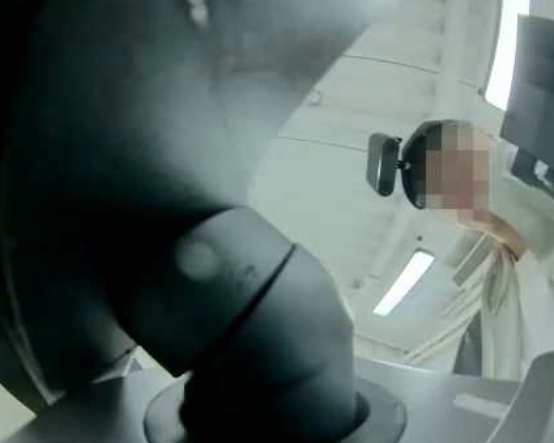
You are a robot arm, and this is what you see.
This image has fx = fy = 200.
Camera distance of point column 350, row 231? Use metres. 2.059 metres.
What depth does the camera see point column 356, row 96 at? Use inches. 54.9 inches.
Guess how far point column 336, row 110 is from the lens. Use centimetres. 152.3 centimetres.
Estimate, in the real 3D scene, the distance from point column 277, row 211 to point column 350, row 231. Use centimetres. 86.6 centimetres.
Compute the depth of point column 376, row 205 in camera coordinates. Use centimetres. 178.2 centimetres.
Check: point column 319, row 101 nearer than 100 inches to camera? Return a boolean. True
